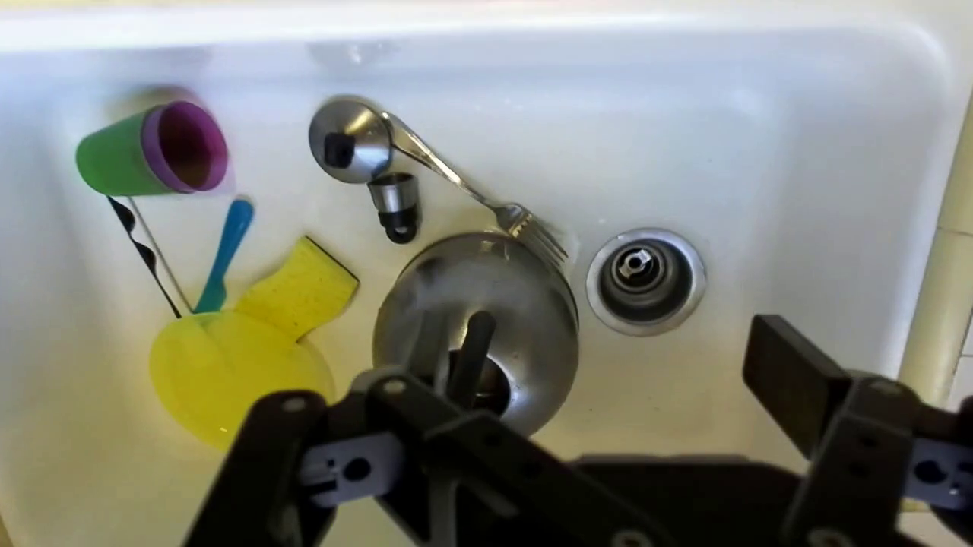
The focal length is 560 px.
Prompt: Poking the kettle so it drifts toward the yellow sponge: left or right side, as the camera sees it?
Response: right

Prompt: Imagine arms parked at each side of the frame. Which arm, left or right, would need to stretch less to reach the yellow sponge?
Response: left

